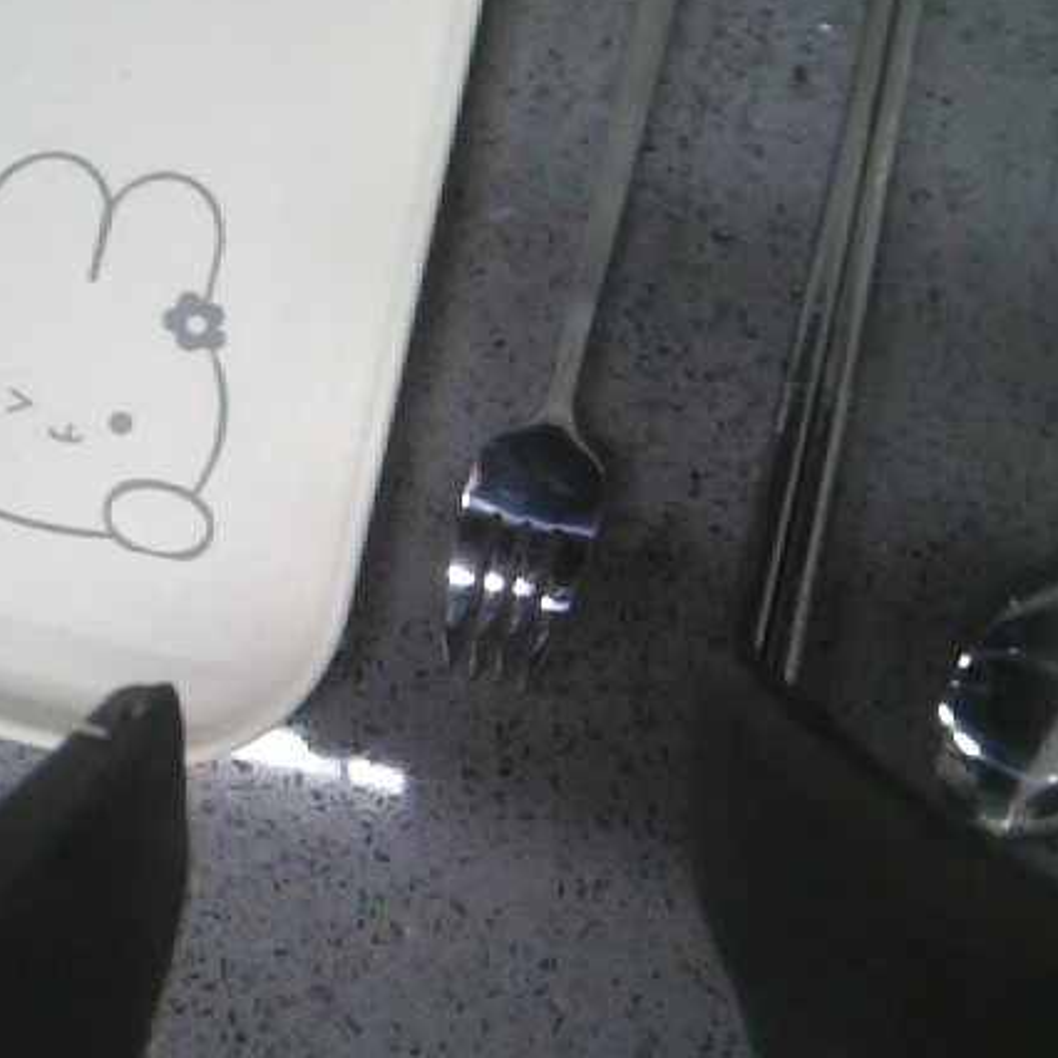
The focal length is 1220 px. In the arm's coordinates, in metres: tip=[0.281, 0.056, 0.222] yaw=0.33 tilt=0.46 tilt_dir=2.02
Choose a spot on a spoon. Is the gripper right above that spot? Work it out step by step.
Spoon: pixel (1051, 709)
Spot straight below the gripper: (486, 662)
Gap right in the picture ~ 0.100 m
Gap up in the picture ~ -0.010 m
Picture right, in the arm's axes = (cos(yaw), sin(yaw)) = (cos(0.33), sin(0.33)) = (0.946, 0.324)
Picture up, in the arm's axes = (-sin(yaw), cos(yaw)) = (-0.324, 0.946)
Move = gap right * picture right + gap up * picture up = 0.100 * (0.946, 0.324) + (-0.010) * (-0.324, 0.946) = (0.098, 0.023) m
Goal = tip + move = (0.281, 0.056) + (0.098, 0.023) = (0.379, 0.079) m
Distance to move = sqrt(0.098**2 + 0.023**2) = 0.101 m
Lined up (within 0.02 m)? 0.101 >= 0.02, so no
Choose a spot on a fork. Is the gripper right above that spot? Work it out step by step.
Fork: pixel (537, 485)
Spot straight below the gripper: (486, 662)
Gap right in the picture ~ 0.010 m
Gap up in the picture ~ 0.032 m
Picture right, in the arm's axes = (cos(yaw), sin(yaw)) = (cos(0.33), sin(0.33)) = (0.946, 0.324)
Picture up, in the arm's axes = (-sin(yaw), cos(yaw)) = (-0.324, 0.946)
Move = gap right * picture right + gap up * picture up = 0.010 * (0.946, 0.324) + 0.032 * (-0.324, 0.946) = (-0.001, 0.034) m
Goal = tip + move = (0.281, 0.056) + (-0.001, 0.034) = (0.280, 0.090) m
Distance to move = sqrt((-0.001)**2 + 0.034**2) = 0.034 m
Lined up (within 0.02 m)? 0.034 >= 0.02, so no
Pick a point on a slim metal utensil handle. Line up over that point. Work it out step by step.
Slim metal utensil handle: pixel (637, 50)
Spot straight below the gripper: (486, 662)
Gap right in the picture ~ 0.032 m
Gap up in the picture ~ 0.115 m
Picture right, in the arm's axes = (cos(yaw), sin(yaw)) = (cos(0.33), sin(0.33)) = (0.946, 0.324)
Picture up, in the arm's axes = (-sin(yaw), cos(yaw)) = (-0.324, 0.946)
Move = gap right * picture right + gap up * picture up = 0.032 * (0.946, 0.324) + 0.115 * (-0.324, 0.946) = (-0.007, 0.119) m
Goal = tip + move = (0.281, 0.056) + (-0.007, 0.119) = (0.274, 0.175) m
Distance to move = sqrt((-0.007)**2 + 0.119**2) = 0.119 m
Lined up already (within 0.02 m)? 0.119 >= 0.02, so no
